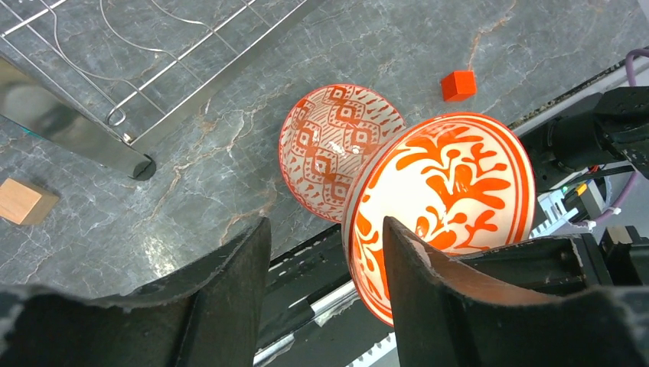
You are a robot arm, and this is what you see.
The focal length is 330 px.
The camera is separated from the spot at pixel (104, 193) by 10.7 inches.
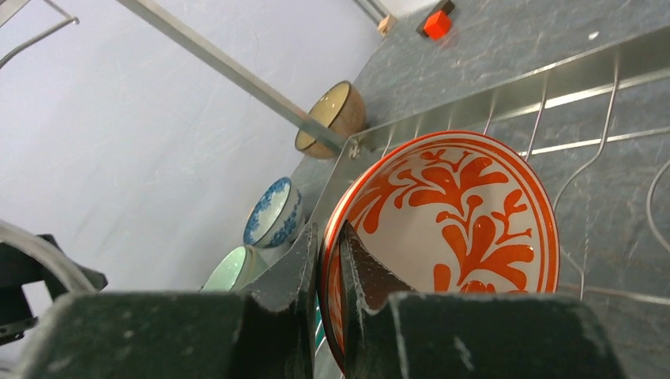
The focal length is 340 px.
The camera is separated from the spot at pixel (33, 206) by 23.3 inches.
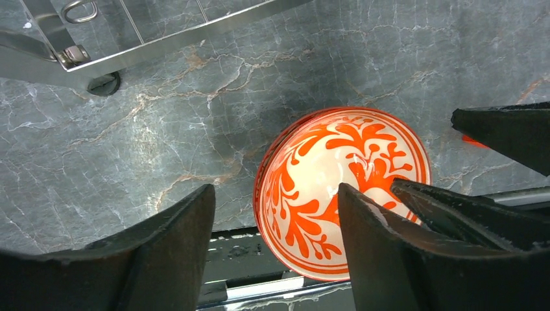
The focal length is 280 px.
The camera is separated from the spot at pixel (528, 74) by 10.8 inches.
